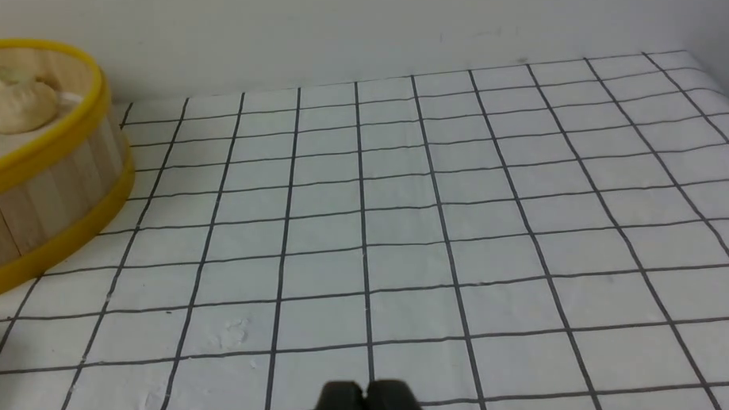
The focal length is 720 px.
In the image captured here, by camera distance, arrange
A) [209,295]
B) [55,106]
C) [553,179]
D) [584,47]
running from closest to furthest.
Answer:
[209,295] → [553,179] → [55,106] → [584,47]

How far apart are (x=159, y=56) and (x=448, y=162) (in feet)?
0.886

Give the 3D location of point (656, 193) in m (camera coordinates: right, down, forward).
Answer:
(0.174, -0.006, 0.438)

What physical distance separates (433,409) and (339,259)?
0.124 m

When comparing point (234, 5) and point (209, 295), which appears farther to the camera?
point (234, 5)

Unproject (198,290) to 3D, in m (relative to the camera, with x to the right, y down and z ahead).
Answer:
(-0.092, 0.047, 0.393)

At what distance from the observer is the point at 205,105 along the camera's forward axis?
24.04 inches

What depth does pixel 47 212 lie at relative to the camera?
0.414m

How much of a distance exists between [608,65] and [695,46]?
7.6 cm

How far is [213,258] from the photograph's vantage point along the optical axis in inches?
16.46

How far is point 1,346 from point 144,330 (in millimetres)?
75

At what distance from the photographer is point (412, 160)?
0.500 metres

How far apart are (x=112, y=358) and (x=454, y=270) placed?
0.602 feet

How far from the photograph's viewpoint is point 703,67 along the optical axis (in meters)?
0.627

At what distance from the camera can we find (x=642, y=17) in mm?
603

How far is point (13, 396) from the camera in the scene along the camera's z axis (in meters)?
0.335

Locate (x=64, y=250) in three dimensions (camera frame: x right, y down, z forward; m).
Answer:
(-0.181, 0.027, 0.428)

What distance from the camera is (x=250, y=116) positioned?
0.585m

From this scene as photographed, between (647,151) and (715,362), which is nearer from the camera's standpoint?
(715,362)

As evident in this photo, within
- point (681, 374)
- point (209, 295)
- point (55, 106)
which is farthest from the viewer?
point (55, 106)

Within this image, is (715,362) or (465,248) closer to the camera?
(715,362)

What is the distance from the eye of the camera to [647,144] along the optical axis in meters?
0.489

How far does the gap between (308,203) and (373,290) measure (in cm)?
10.3
